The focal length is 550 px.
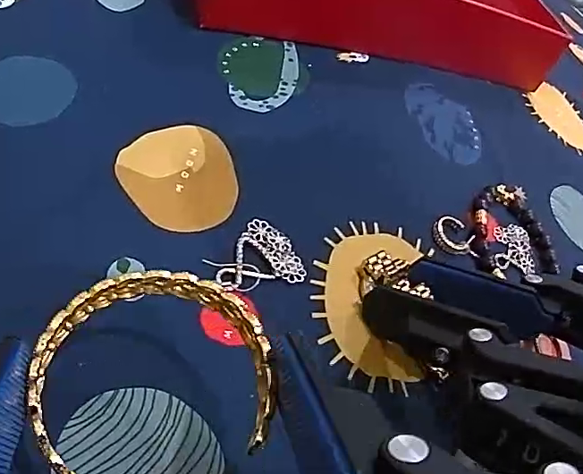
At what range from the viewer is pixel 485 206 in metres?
0.25

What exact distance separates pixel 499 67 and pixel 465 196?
11.8cm

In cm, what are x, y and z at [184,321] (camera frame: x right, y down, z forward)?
(-3.2, 2.6, 16.5)

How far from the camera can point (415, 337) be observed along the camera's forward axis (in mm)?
166

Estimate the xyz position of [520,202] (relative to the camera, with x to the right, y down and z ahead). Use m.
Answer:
(0.120, -0.015, 0.268)

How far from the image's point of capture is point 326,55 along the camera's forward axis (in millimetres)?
275

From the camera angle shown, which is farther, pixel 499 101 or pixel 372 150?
pixel 499 101

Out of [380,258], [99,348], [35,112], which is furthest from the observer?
[380,258]

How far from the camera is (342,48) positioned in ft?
0.92

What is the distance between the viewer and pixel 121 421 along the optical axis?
13.9cm

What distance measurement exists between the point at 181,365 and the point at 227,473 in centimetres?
3.5

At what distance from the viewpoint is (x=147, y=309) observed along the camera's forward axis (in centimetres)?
16.1

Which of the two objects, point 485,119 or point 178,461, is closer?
point 178,461

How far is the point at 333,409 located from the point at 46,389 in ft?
0.28

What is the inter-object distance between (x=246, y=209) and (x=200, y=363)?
2.43 inches

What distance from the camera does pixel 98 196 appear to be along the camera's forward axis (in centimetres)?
17.5

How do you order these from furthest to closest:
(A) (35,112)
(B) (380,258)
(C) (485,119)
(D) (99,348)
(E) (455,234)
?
1. (C) (485,119)
2. (E) (455,234)
3. (B) (380,258)
4. (A) (35,112)
5. (D) (99,348)

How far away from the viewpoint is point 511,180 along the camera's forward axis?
27.9 cm

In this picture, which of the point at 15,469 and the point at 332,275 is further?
the point at 332,275

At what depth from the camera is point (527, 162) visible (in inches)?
11.67

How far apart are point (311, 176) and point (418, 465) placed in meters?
0.15

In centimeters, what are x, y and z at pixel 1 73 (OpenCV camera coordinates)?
(-11.3, -6.5, 18.9)
